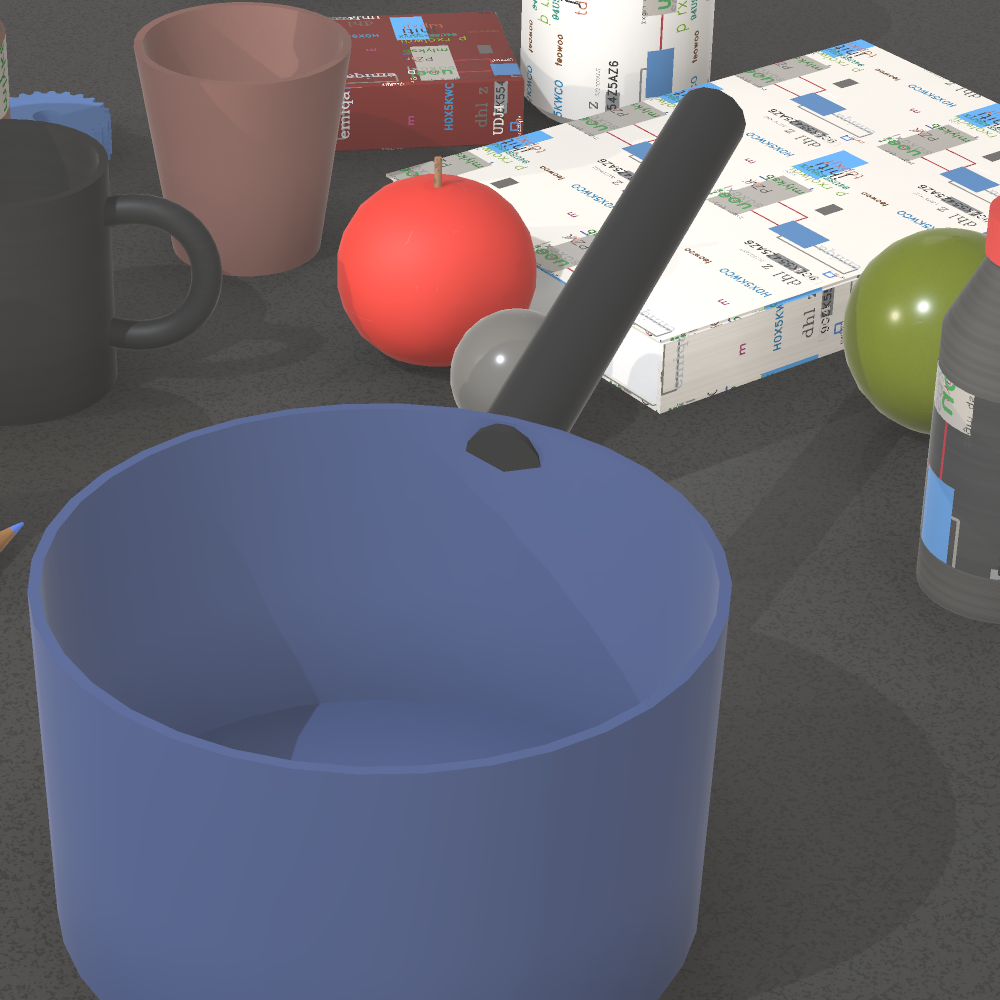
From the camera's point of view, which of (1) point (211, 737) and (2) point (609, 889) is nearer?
(2) point (609, 889)

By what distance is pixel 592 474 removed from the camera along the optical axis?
0.827 m

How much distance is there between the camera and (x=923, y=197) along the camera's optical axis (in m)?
1.125

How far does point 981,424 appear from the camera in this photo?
0.903 meters

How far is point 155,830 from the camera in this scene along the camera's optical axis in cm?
72.4

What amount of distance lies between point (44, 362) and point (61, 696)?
29.5 cm

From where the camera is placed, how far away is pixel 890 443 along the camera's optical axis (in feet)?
3.361

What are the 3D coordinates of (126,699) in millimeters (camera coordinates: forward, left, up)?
(838, 99, -53)

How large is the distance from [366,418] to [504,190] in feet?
0.975

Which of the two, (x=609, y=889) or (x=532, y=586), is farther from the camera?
(x=532, y=586)

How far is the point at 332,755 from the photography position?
0.859 meters

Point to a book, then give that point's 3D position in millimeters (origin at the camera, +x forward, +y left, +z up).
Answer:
(768, 217), at (1108, -94, 99)

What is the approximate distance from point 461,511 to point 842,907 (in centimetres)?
14.6

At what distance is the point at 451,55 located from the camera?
4.022 feet

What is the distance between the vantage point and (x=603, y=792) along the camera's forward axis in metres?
0.721

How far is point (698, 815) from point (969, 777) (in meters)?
0.125

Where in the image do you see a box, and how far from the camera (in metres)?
(429, 82), 1.203 metres

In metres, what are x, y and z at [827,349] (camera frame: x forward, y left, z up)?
(1.075, -0.111, 0.051)
